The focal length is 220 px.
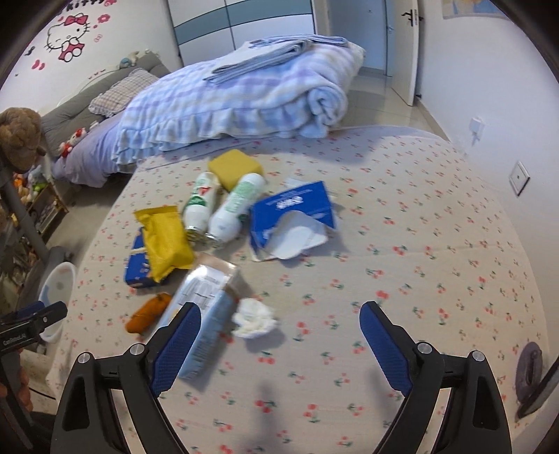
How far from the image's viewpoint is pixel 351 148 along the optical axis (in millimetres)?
357

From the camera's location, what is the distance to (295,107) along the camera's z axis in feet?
1.00

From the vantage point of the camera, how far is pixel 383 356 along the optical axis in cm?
7.8

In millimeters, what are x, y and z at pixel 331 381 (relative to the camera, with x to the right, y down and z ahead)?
(44, 118, 158)

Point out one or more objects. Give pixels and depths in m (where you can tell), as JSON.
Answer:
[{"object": "yellow bag", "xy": [164, 241], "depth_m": 0.236}, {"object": "bin", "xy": [56, 290]}, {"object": "blue packet", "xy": [138, 267], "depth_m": 0.225}]

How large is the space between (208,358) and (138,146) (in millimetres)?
554

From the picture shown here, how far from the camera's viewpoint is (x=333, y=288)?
0.691 ft

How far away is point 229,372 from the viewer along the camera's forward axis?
0.17 meters

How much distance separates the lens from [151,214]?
26.5 cm

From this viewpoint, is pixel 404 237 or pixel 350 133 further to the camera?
pixel 350 133

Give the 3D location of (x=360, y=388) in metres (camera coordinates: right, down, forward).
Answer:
(0.069, 0.125, 0.149)

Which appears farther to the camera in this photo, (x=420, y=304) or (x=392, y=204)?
(x=392, y=204)

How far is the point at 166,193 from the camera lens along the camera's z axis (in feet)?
1.14

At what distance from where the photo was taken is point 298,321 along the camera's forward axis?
0.643 feet

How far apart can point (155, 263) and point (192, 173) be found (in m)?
0.23

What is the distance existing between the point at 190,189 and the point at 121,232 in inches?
5.93

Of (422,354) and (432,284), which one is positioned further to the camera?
(432,284)

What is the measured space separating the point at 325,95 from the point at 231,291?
300mm
